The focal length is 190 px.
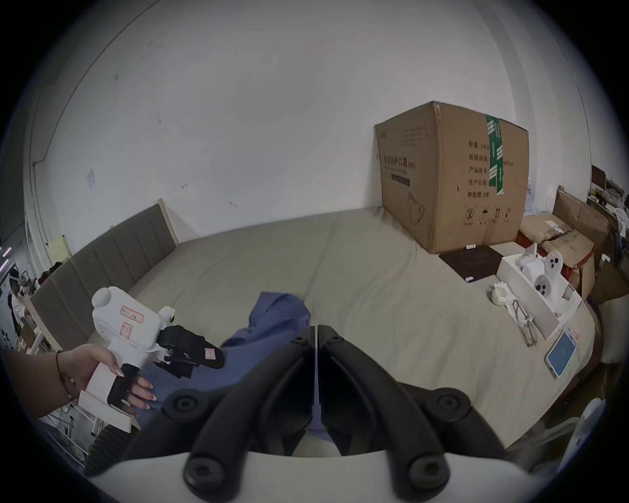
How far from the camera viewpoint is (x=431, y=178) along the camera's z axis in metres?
0.478

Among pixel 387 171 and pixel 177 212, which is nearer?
pixel 387 171

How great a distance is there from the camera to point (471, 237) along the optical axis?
51.5 centimetres

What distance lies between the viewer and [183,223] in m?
1.147

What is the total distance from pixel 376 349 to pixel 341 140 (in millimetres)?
1010

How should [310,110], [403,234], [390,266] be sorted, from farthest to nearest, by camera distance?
[310,110] > [403,234] > [390,266]

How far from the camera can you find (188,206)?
1.089 metres

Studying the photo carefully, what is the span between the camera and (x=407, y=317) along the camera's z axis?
365mm

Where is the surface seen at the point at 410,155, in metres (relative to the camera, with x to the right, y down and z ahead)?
(0.358, -0.360, 0.575)

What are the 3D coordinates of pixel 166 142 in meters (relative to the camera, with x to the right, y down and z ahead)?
(-1.009, -0.743, 0.856)

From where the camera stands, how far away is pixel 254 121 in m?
0.856

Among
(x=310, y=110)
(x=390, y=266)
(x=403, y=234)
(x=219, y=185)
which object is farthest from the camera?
(x=219, y=185)

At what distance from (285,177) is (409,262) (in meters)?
0.820

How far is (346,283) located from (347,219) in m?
0.510

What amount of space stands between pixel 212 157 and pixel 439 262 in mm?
1277

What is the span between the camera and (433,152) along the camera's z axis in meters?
0.422

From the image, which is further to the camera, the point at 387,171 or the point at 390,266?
the point at 387,171

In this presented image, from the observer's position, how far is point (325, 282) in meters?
0.527

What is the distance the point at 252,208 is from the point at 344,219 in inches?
22.76

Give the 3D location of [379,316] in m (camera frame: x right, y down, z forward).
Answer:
(0.147, 0.146, 0.387)

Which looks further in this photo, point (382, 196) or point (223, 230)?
point (223, 230)

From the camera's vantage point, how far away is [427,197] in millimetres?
528

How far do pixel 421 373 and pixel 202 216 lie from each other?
138.2 centimetres
